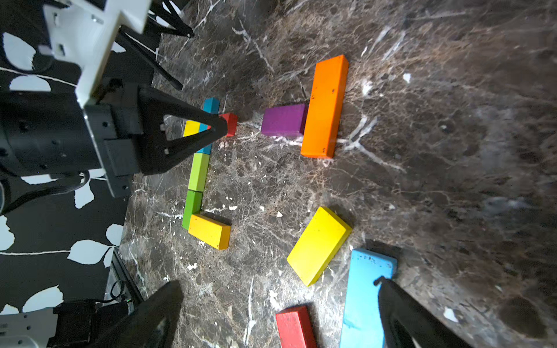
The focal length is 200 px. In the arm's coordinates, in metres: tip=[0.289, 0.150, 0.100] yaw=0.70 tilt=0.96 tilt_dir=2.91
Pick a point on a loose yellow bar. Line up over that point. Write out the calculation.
Loose yellow bar: pixel (319, 244)
Where the gripper would land: (348, 266)
Offset right in the picture ~ -0.018 m
Offset up in the picture ~ 0.016 m
Picture right, in the arm's axes = (cos(yaw), sin(yaw)) = (cos(0.70), sin(0.70)) = (0.765, 0.644)
Picture up, in the arm's axes = (-sin(yaw), cos(yaw)) = (-0.644, 0.765)
Move = offset right * picture right + offset up * picture up = -0.018 * (0.765, 0.644) + 0.016 * (-0.644, 0.765) = (-0.024, 0.001) m
Target = tip + move = (0.289, 0.150) + (-0.024, 0.001) = (0.265, 0.151) m
Length of the move = sqrt((-0.024)**2 + 0.001**2) = 0.024 m
Lined up already (within 0.02 m)? 0.024 >= 0.02, so no
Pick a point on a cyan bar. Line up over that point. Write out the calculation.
Cyan bar: pixel (364, 297)
Where the gripper would land: (348, 266)
Offset right in the picture ~ 0.016 m
Offset up in the picture ~ -0.016 m
Picture right, in the arm's axes = (cos(yaw), sin(yaw)) = (cos(0.70), sin(0.70)) = (0.765, 0.644)
Picture up, in the arm's axes = (-sin(yaw), cos(yaw)) = (-0.644, 0.765)
Move = offset right * picture right + offset up * picture up = 0.016 * (0.765, 0.644) + (-0.016) * (-0.644, 0.765) = (0.023, -0.002) m
Target = tip + move = (0.289, 0.150) + (0.023, -0.002) = (0.312, 0.148) m
Length of the move = sqrt(0.023**2 + (-0.002)**2) = 0.023 m
Lined up already (within 0.02 m)? 0.023 >= 0.02, so no
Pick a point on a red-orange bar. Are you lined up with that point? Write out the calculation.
Red-orange bar: pixel (293, 326)
Where the gripper would land: (348, 266)
Offset right in the picture ~ -0.049 m
Offset up in the picture ~ -0.050 m
Picture right, in the arm's axes = (cos(yaw), sin(yaw)) = (cos(0.70), sin(0.70)) = (0.765, 0.644)
Picture up, in the arm's axes = (-sin(yaw), cos(yaw)) = (-0.644, 0.765)
Move = offset right * picture right + offset up * picture up = -0.049 * (0.765, 0.644) + (-0.050) * (-0.644, 0.765) = (-0.005, -0.070) m
Target = tip + move = (0.289, 0.150) + (-0.005, -0.070) = (0.284, 0.080) m
Length of the move = sqrt((-0.005)**2 + (-0.070)**2) = 0.070 m
Lined up (within 0.02 m)? 0.070 >= 0.02, so no
